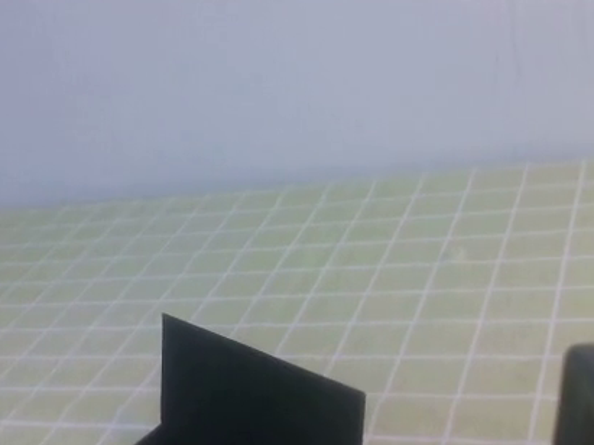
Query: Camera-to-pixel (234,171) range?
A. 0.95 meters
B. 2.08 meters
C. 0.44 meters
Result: A.
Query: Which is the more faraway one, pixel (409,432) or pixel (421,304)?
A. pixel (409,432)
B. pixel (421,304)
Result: B.
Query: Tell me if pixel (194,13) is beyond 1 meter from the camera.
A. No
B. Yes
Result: A.
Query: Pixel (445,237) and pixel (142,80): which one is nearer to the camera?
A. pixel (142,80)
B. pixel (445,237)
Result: B.
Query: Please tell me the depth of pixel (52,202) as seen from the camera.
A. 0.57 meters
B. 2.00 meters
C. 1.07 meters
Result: C.
